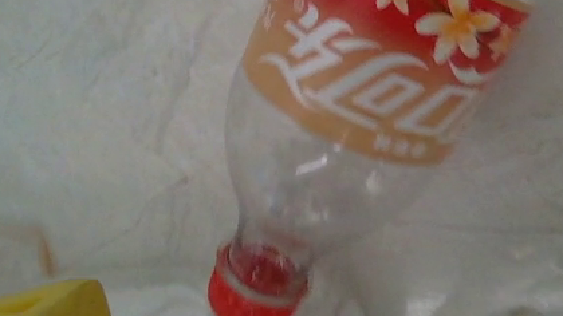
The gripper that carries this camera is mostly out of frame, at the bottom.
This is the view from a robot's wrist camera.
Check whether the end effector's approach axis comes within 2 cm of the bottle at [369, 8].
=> No
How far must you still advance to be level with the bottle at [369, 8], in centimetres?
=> 3.9 cm
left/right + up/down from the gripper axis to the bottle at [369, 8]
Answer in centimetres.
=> Right: 0.2 cm, up: 4.3 cm
